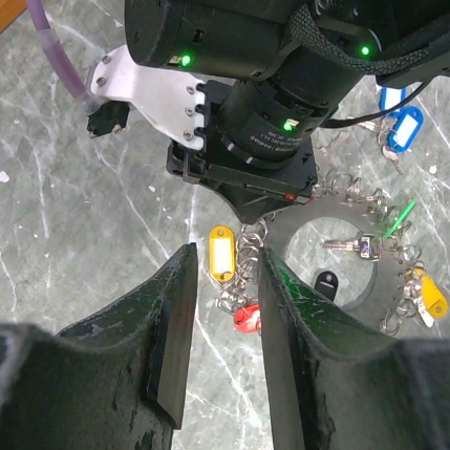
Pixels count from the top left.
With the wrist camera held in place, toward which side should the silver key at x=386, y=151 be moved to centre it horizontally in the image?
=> left
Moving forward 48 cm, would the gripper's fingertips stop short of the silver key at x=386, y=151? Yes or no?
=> no
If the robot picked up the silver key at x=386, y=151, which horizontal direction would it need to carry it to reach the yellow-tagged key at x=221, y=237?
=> left
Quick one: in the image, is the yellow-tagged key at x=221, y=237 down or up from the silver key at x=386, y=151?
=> down
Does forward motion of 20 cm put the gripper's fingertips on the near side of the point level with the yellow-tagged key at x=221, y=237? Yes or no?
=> no
